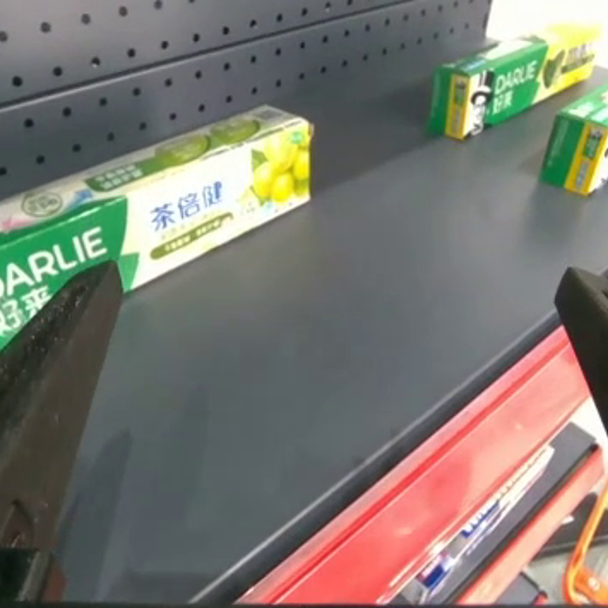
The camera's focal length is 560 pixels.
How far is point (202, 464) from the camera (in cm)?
21.1
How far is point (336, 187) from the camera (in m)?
0.355
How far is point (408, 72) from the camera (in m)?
0.501
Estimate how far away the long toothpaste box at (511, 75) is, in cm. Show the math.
True size ≈ 5.3 cm
Edge pixels: (499, 44), (525, 107)
Apparent size = √((525 − 499)² + (107 − 44)²) = 68 px
Depth = focal length × true size / apparent size = 560 × 5.3 / 68 = 43.6 cm
